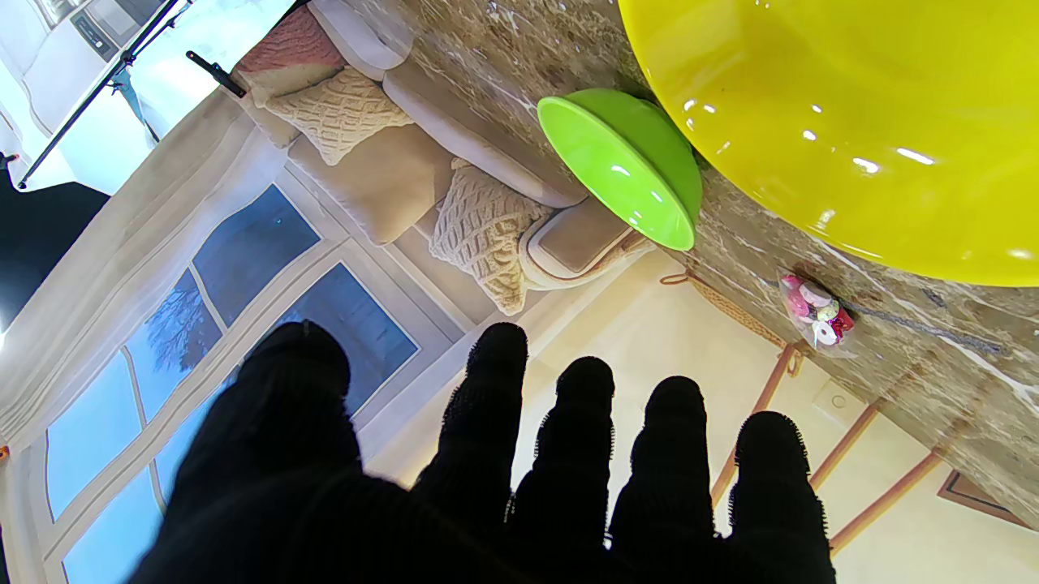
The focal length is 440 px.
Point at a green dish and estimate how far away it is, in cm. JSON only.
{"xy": [622, 147], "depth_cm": 25.1}
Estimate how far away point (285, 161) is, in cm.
81.4
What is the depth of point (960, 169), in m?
0.13
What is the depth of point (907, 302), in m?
0.26
